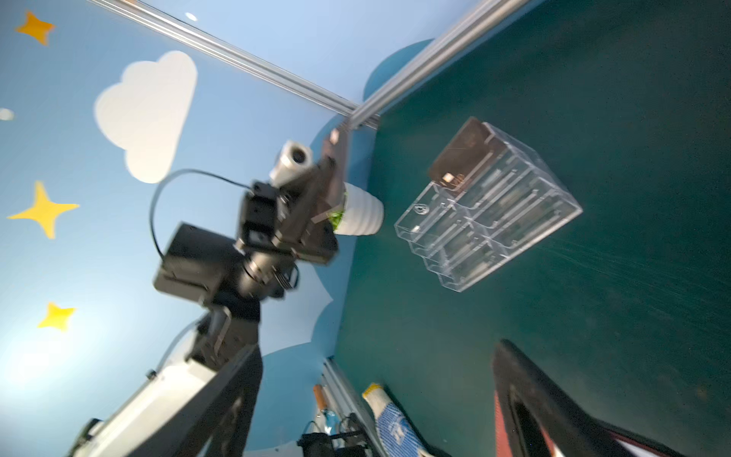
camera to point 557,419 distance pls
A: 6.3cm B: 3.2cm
A: 6.3cm
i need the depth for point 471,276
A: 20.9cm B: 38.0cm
B: 38.0cm
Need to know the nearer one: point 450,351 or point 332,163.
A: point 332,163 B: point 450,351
A: point 332,163
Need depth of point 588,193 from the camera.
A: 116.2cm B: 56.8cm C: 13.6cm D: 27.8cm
D: 27.8cm
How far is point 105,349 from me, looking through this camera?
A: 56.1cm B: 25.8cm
A: 56.1cm
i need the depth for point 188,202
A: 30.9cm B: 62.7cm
B: 62.7cm
